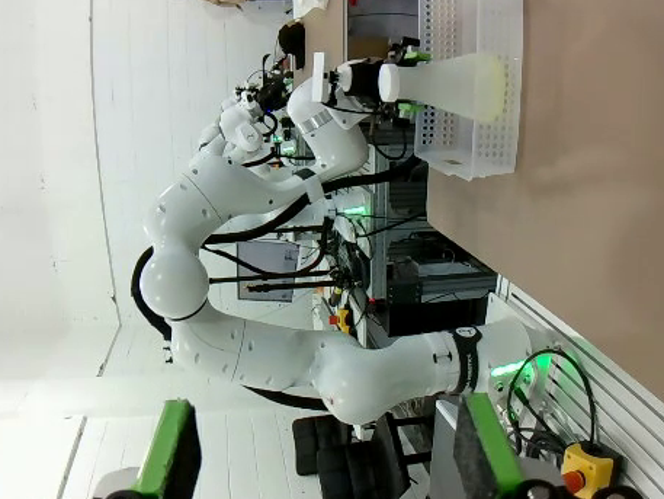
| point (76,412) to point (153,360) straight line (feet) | 2.8 |
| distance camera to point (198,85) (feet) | 13.7 |
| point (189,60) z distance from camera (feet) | 13.5 |
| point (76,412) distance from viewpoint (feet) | 10.3 |
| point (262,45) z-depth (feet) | 14.0 |
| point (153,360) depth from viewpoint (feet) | 12.8 |
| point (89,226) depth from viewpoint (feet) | 13.8 |
